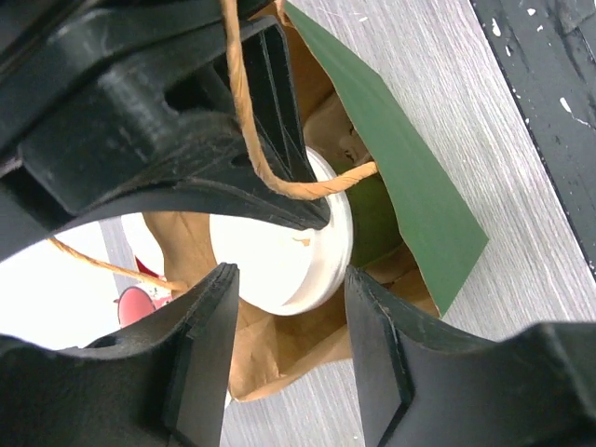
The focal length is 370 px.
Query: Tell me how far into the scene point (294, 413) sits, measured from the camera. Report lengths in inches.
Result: 19.3 inches
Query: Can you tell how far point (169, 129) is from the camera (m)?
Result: 0.055 metres
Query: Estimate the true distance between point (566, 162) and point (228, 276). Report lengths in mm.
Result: 327 millimetres
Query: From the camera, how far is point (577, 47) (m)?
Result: 0.305 metres
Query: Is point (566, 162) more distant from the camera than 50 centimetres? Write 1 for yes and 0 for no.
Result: 0
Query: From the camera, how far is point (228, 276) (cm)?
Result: 12.8 centimetres
